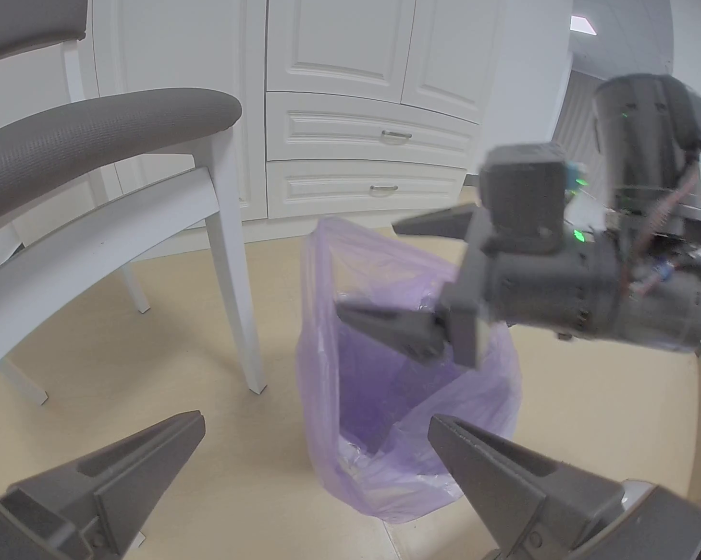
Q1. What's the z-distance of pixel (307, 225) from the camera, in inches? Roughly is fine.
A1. 33 in

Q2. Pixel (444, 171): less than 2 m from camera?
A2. yep

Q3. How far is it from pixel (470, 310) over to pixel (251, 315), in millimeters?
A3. 255 mm

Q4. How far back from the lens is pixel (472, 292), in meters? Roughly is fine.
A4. 0.10 m

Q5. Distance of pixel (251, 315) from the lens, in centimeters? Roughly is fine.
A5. 29 cm

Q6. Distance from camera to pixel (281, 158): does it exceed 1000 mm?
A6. nope

